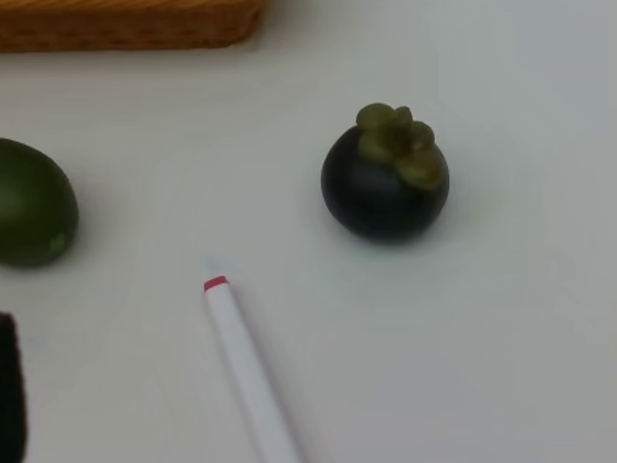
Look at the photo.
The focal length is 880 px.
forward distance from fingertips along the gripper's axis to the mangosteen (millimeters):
266
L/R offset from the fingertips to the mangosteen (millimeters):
23 right
